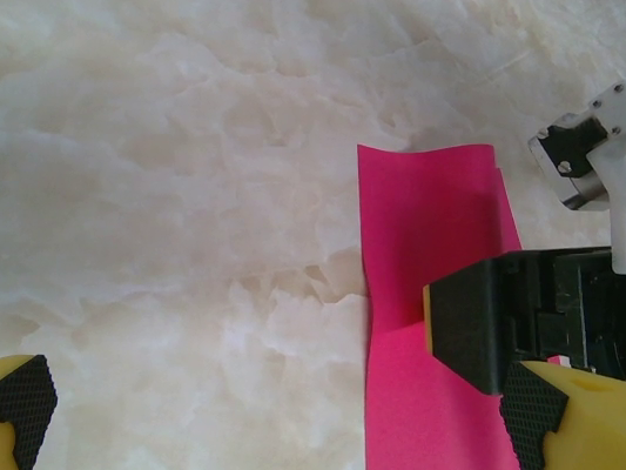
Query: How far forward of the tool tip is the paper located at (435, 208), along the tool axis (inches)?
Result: Approx. 7.7 inches.
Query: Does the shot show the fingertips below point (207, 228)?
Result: Yes.
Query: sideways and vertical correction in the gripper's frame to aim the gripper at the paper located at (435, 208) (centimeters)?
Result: 10.0 centimeters to the right, 5.4 centimeters down.
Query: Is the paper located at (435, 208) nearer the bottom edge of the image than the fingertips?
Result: No.
